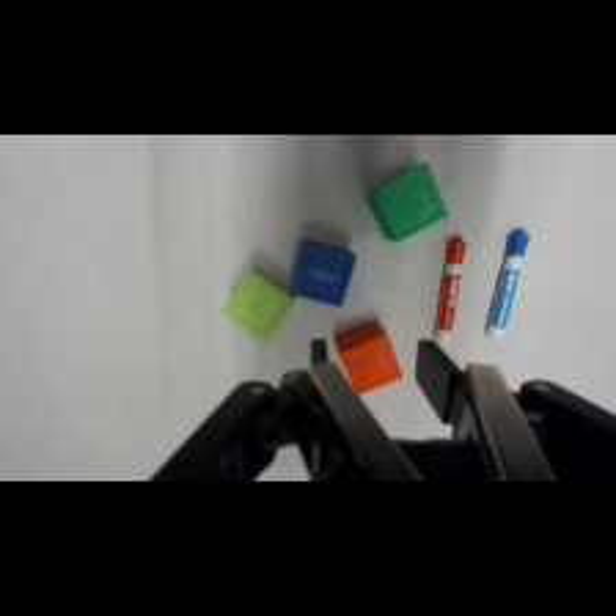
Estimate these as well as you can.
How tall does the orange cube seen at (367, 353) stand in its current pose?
It stands 51 mm high.
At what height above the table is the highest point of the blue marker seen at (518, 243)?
Its top is 15 mm up.
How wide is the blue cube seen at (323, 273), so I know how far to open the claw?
Roughly 56 mm.
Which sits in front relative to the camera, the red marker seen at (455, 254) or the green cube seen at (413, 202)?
The green cube is closer.
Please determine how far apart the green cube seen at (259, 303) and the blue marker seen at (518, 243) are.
Close to 297 mm.
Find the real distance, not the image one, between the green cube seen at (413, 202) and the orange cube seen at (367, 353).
Close to 163 mm.
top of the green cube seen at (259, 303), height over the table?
It reaches 51 mm.
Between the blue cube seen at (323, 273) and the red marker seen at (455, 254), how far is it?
About 158 mm apart.
